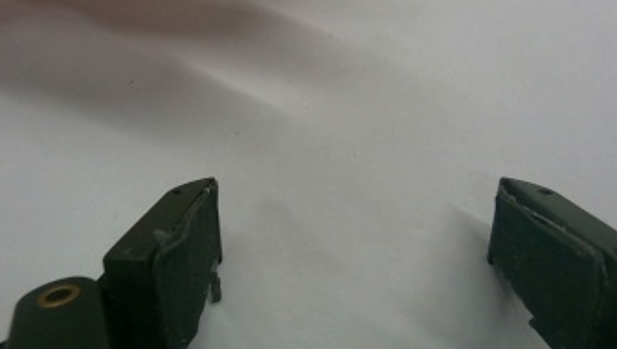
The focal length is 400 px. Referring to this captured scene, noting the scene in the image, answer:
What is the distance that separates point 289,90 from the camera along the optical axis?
14.2 centimetres

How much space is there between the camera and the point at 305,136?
0.428ft

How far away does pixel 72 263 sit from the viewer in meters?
0.110

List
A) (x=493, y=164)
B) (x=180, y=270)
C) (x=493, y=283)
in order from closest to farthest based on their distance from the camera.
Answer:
(x=180, y=270), (x=493, y=283), (x=493, y=164)

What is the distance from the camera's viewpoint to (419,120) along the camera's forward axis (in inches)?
5.25

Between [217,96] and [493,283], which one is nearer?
[493,283]

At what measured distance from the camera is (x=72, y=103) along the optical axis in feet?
0.459

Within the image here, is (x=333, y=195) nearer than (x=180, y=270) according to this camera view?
No

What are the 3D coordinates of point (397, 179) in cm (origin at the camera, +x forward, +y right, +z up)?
(12.2, 2.8, -0.1)

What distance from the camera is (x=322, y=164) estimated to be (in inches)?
4.94

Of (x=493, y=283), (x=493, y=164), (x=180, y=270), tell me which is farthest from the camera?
(x=493, y=164)

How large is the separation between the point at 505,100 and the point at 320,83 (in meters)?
0.065

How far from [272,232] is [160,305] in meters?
0.050

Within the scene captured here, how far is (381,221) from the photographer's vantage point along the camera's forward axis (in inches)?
4.54

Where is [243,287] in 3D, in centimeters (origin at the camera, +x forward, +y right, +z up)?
(10.7, -1.7, -3.0)

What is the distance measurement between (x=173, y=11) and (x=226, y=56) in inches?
1.34

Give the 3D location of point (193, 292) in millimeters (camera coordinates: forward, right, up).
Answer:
(78, -22, -23)

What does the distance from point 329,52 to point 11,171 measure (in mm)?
112

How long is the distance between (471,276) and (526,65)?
8.9 cm

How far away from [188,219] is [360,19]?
11.7 centimetres

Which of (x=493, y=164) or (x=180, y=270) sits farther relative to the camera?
(x=493, y=164)

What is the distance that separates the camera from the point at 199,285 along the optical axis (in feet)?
0.264

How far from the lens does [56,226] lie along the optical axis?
4.56 inches
